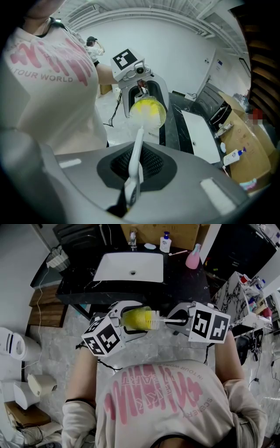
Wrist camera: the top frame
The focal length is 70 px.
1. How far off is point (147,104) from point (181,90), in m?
2.467 metres
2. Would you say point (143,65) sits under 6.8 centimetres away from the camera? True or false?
false
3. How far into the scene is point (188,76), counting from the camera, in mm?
1730 millimetres
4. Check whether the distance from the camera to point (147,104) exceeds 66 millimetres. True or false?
true
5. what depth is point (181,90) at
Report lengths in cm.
204.3 centimetres
